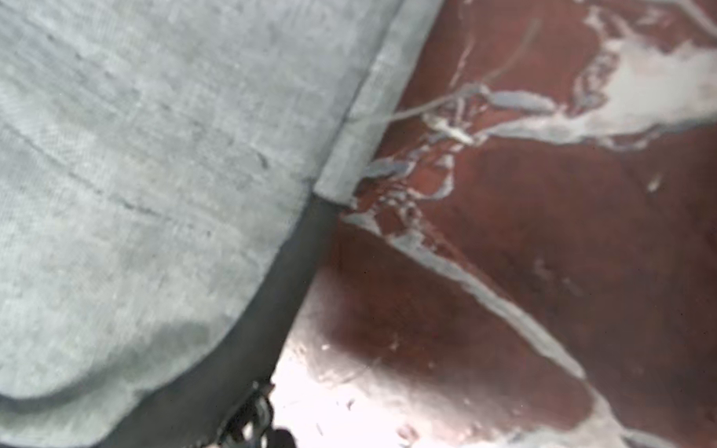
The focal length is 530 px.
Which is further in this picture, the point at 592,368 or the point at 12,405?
the point at 592,368

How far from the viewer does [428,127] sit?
112 mm

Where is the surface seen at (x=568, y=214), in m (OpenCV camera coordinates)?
(0.039, -0.003, 0.113)

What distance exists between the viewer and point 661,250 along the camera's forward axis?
0.112 meters

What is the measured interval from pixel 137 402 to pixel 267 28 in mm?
63

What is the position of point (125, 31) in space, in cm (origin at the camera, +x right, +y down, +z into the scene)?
(-3.7, -2.9, 7.6)

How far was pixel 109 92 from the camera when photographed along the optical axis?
0.255 ft

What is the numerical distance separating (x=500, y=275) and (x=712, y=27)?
0.055m

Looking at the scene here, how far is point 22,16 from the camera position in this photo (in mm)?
75

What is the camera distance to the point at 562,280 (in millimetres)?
115

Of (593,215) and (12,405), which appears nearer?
(12,405)

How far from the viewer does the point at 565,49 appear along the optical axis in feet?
0.347

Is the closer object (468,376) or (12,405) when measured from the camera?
(12,405)

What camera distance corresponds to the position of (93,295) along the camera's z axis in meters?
0.085

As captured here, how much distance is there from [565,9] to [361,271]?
62mm

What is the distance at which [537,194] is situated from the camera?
11.2 cm

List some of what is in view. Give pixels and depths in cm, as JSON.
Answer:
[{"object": "bag", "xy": [4, 17], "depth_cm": 7.5}]

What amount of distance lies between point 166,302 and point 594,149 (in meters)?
0.083
